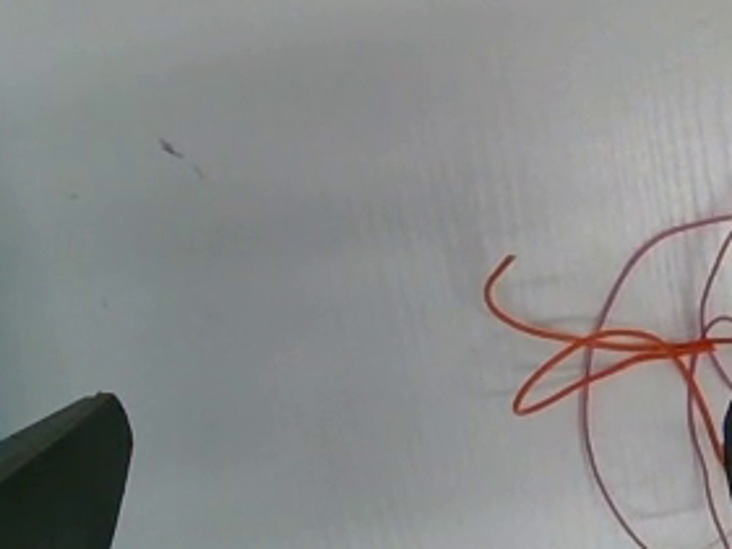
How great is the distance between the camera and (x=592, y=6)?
28.6cm

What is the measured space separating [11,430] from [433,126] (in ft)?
0.530

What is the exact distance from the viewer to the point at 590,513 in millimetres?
298

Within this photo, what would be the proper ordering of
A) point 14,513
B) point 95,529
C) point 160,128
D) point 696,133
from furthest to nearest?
point 160,128 > point 696,133 > point 95,529 > point 14,513

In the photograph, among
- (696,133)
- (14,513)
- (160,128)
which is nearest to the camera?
(14,513)

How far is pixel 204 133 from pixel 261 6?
0.041 metres

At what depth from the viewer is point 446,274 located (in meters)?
0.299

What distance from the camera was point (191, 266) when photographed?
30.9 centimetres

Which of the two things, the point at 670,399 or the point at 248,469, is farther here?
the point at 248,469

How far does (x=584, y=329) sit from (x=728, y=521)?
72 mm

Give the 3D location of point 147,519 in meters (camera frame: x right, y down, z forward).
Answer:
(-0.070, 0.077, 0.318)

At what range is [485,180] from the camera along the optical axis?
0.295 meters

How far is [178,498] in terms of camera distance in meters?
0.316

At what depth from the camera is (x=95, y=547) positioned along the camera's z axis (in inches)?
5.42

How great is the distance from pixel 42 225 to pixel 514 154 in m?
0.144

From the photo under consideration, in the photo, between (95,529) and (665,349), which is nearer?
(95,529)

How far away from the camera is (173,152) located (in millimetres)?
307

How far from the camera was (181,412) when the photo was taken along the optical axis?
0.314 m

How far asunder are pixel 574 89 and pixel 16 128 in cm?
16.7

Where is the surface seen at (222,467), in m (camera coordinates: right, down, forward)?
(-0.046, 0.060, 0.313)

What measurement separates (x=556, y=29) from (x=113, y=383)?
0.170 meters

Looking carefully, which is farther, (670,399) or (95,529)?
(670,399)

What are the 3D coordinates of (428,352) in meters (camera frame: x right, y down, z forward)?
(0.016, 0.024, 0.301)
